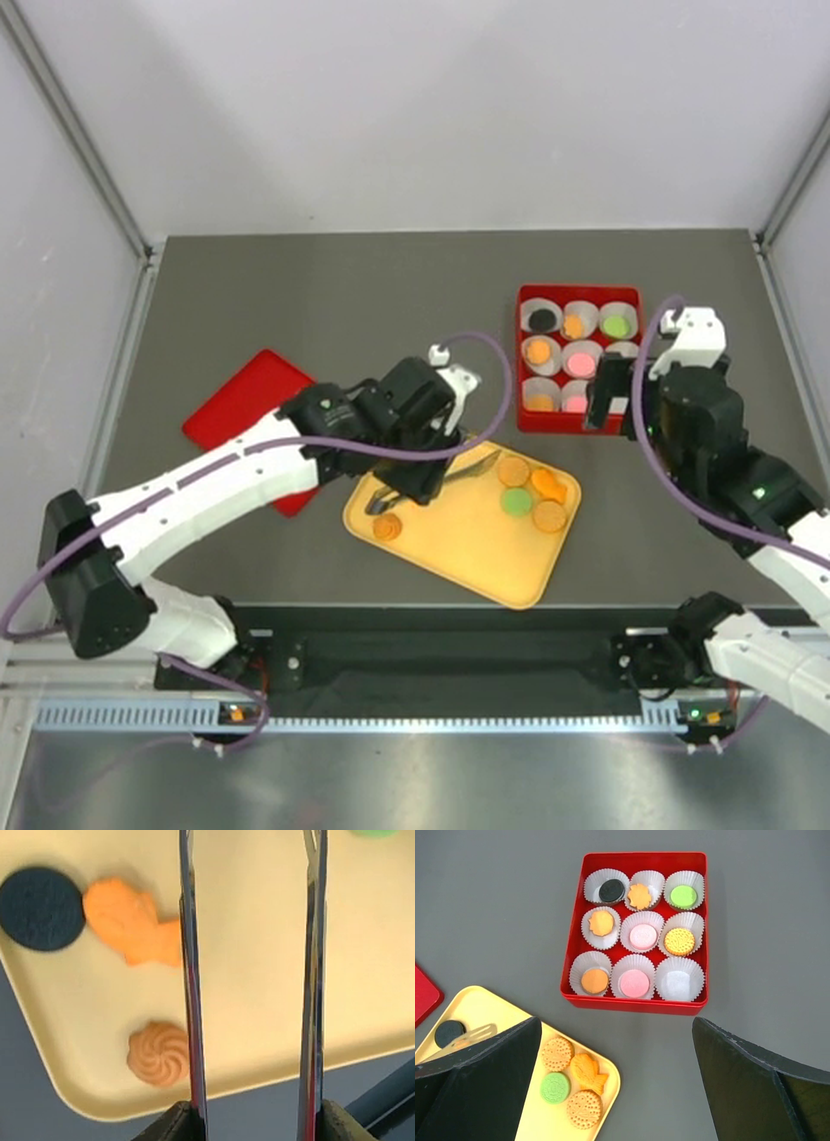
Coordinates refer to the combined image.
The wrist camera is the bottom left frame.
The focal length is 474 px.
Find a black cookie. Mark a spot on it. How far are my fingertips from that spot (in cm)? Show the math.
Where the fingertips would meet: pixel (256, 1111), depth: about 14.9 cm
Black cookie: pixel (39, 907), depth: about 25.7 cm
Ahead = object depth - fingertip depth = 25.7 - 14.9 = 10.8 cm
Right of the fingertips: about -11.8 cm
Down from the fingertips: about -9.7 cm
Distance = sqrt(ahead^2 + right^2 + down^2) = sqrt(10.8^2 + (-11.8)^2 + (-9.7)^2) = 18.7 cm
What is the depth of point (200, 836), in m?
0.262
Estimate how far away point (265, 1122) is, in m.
0.332
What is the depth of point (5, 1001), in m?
0.287
